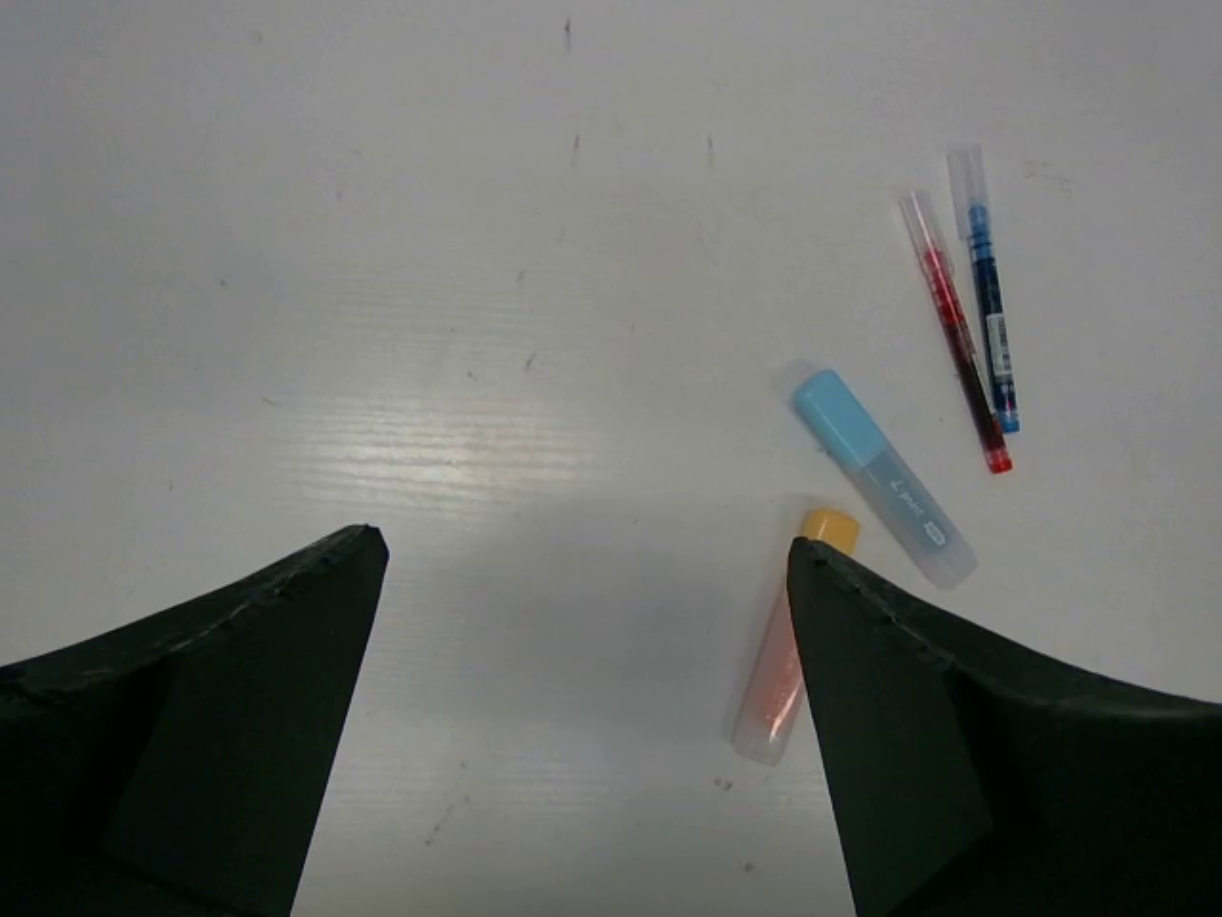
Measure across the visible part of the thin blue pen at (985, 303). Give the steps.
Real size: about 14.3 cm
Edge pixels: (963, 145), (1003, 430)
Size in the image = sqrt((1003 - 963)^2 + (430 - 145)^2) = 288 px
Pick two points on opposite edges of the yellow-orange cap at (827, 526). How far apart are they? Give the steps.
Real size: about 2.5 cm
Edge pixels: (805, 517), (857, 538)
Size in the image = sqrt((857 - 805)^2 + (538 - 517)^2) = 56 px
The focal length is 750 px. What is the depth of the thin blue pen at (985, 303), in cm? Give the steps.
Depth = focal length * real size / size in the image = 750 * 14.3 / 288 = 37.2 cm
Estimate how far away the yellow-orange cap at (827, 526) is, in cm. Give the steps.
Depth = focal length * real size / size in the image = 750 * 2.5 / 56 = 33.5 cm
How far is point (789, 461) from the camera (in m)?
0.35
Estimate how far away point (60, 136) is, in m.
0.33
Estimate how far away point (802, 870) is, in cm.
34.3
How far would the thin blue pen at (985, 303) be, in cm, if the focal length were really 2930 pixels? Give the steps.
Depth = focal length * real size / size in the image = 2930 * 14.3 / 288 = 145.5 cm
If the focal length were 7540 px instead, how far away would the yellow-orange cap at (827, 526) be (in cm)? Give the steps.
Depth = focal length * real size / size in the image = 7540 * 2.5 / 56 = 336.6 cm
